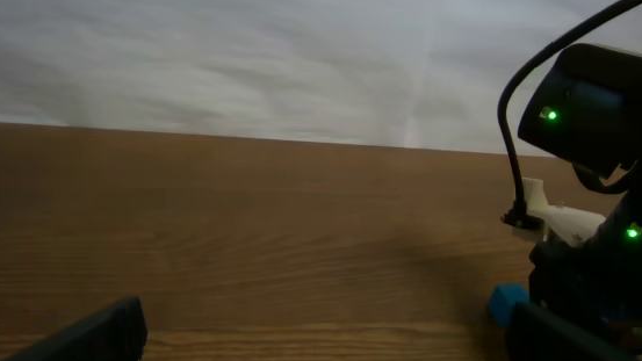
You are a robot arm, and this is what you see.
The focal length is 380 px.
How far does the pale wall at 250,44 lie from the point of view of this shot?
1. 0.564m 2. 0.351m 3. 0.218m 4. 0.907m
1.

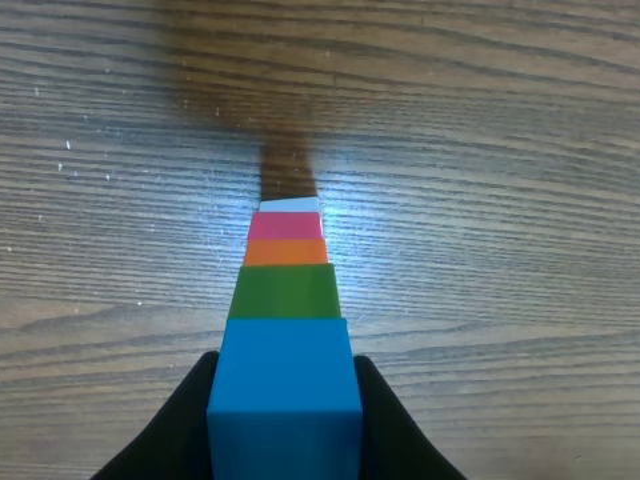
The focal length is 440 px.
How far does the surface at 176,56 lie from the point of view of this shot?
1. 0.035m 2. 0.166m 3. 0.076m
2.

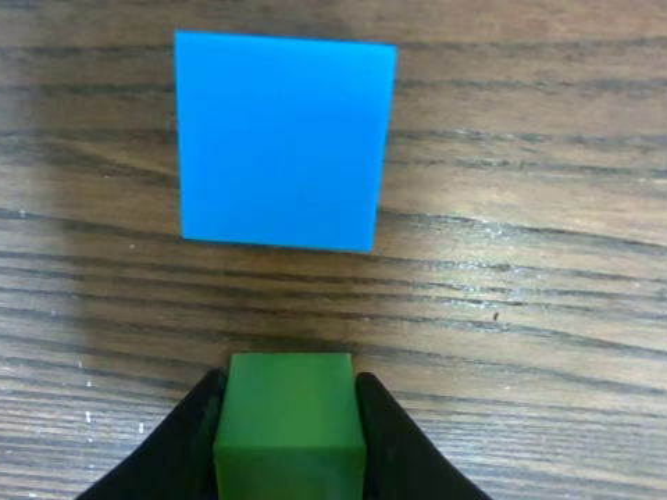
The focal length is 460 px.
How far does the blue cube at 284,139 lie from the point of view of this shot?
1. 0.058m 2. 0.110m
1.

